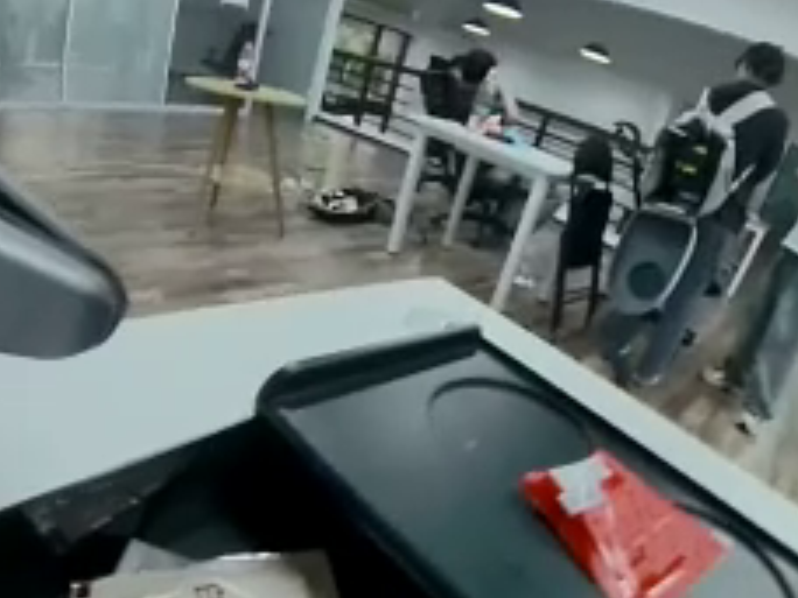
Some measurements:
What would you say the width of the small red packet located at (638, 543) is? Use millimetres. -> around 63 mm
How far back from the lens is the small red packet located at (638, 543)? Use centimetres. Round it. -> around 18 cm
